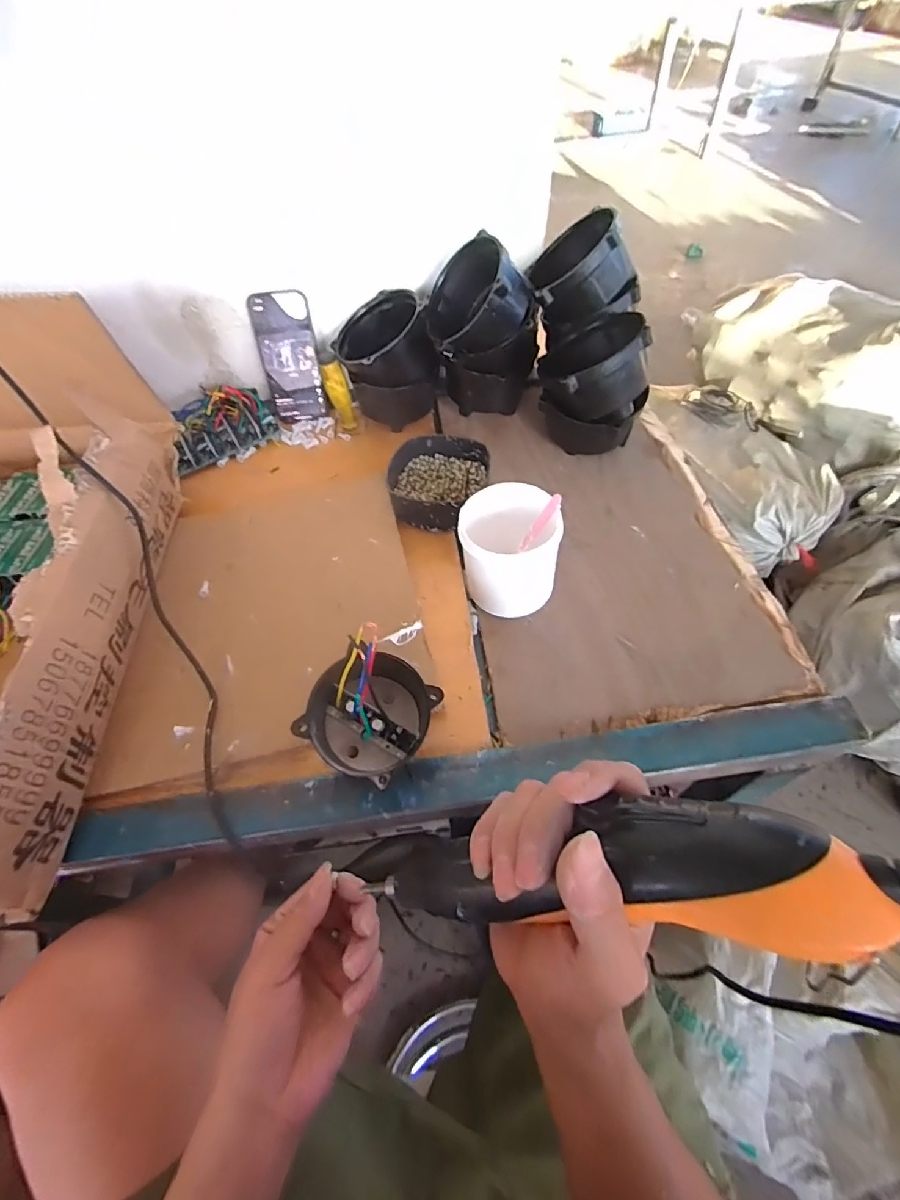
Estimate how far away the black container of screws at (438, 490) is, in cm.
59.6
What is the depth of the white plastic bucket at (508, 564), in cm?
49.0
